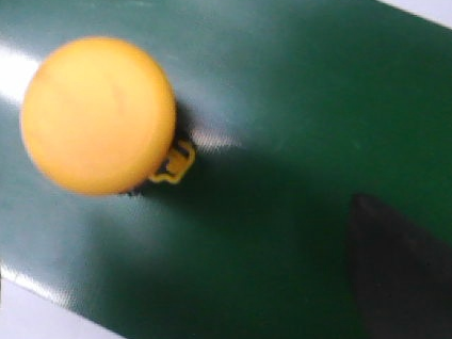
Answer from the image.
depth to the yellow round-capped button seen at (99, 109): 0.12 metres.
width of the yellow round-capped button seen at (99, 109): 0.04 metres.
